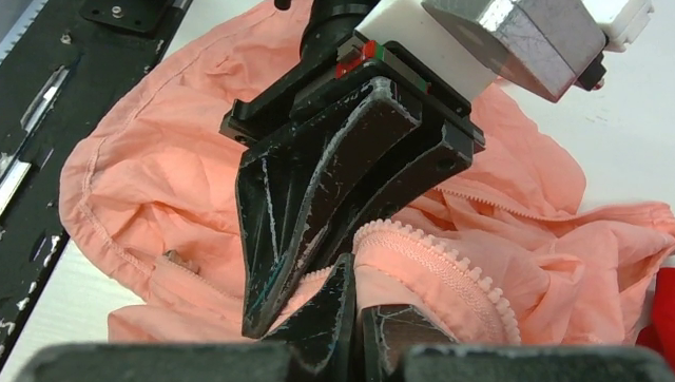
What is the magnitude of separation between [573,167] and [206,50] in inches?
14.34

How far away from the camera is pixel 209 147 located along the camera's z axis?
393 millimetres

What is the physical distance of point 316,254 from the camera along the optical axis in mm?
194

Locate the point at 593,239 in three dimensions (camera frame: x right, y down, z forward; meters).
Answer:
(0.186, 0.035, 0.318)

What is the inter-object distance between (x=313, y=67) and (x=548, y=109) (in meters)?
0.390

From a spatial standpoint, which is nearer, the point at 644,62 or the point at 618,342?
the point at 618,342

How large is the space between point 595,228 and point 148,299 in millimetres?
331

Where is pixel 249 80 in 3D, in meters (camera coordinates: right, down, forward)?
(-0.077, -0.097, 0.412)

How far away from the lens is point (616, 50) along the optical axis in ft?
0.453

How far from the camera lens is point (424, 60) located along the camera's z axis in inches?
6.82

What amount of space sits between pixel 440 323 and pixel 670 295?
0.341 meters

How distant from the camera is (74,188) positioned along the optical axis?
366 mm

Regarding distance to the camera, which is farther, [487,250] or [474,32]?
[487,250]

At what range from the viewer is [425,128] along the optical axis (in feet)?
0.582

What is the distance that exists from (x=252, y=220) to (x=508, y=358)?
0.614ft

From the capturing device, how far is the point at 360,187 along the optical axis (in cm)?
19.0

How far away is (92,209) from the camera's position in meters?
0.360

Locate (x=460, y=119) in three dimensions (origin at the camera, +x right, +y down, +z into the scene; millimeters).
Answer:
(49, -28, 181)

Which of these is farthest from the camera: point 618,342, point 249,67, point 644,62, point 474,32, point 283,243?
point 644,62

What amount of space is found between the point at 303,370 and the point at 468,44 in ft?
0.463

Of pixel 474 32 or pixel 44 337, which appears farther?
pixel 44 337

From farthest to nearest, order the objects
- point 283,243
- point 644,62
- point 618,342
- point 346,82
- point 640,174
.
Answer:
point 644,62 → point 640,174 → point 618,342 → point 283,243 → point 346,82

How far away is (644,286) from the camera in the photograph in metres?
0.351
